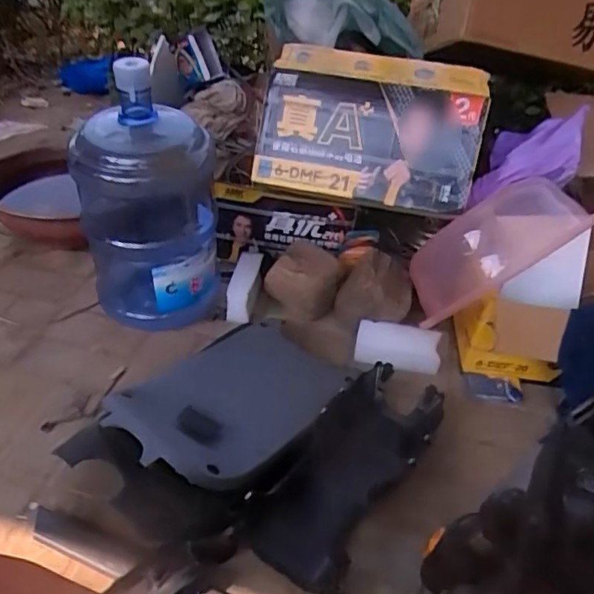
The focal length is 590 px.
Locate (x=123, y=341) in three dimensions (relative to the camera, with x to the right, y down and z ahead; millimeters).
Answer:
(-333, 85, 1117)

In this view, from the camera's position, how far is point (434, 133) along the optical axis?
1.029 meters

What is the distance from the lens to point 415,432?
3.206 ft

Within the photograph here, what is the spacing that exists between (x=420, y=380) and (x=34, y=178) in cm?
105.3

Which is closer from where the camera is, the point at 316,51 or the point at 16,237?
the point at 316,51

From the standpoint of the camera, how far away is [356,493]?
869mm

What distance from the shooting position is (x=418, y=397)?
1041 millimetres

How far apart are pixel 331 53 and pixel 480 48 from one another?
32.5cm

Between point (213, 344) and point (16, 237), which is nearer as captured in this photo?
point (213, 344)

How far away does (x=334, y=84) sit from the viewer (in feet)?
3.459

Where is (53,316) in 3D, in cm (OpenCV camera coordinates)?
(-48.7, 3.9, 116.2)

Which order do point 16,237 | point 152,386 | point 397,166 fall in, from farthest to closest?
point 16,237 → point 397,166 → point 152,386

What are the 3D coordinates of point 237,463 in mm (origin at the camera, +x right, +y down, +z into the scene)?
(-83, 235, 819)

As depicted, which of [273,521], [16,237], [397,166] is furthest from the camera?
[16,237]

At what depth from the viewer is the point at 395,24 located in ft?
4.025

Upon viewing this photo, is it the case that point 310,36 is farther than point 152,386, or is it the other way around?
point 310,36

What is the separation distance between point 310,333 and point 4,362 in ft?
1.927

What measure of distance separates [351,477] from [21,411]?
1.803 feet

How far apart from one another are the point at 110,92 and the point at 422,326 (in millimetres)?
1493

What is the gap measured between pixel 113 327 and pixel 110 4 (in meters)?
0.967

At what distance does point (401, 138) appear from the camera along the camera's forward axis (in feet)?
3.457

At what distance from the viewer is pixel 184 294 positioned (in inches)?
42.71

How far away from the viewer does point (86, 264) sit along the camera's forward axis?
49.35 inches
